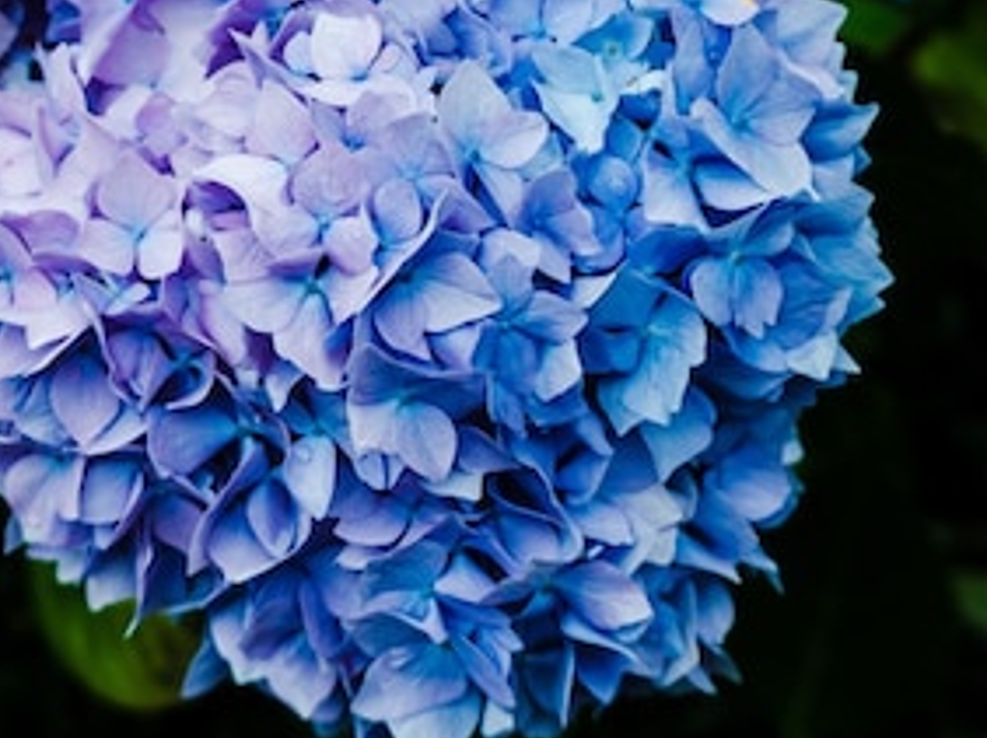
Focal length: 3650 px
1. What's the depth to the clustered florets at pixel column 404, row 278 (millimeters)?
630 millimeters
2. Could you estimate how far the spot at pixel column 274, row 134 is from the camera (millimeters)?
636 millimeters
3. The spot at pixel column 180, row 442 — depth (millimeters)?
645 millimeters
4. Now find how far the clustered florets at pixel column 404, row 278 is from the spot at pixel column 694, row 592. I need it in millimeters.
87 millimeters
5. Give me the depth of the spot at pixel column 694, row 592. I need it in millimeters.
664 millimeters
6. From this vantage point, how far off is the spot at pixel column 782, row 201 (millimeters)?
646 millimeters
